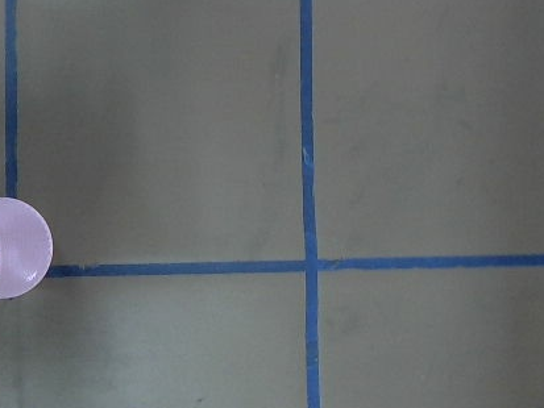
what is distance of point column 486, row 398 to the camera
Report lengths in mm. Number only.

500

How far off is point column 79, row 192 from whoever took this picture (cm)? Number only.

51.4

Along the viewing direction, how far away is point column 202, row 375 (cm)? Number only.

50.9

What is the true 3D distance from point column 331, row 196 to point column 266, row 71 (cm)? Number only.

11.7

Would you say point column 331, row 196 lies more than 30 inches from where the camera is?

no

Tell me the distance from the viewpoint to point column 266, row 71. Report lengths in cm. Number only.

50.9

